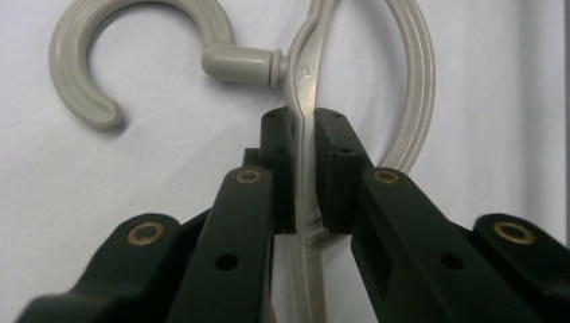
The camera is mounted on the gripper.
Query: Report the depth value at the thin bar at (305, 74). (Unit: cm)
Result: 10.2 centimetres
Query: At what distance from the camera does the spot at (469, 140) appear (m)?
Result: 0.124 metres
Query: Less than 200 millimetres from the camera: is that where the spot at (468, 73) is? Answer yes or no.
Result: Yes
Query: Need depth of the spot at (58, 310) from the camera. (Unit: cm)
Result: 4.0 centimetres
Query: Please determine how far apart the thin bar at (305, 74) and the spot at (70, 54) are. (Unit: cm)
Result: 8.6 centimetres
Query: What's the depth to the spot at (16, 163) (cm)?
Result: 9.9 centimetres
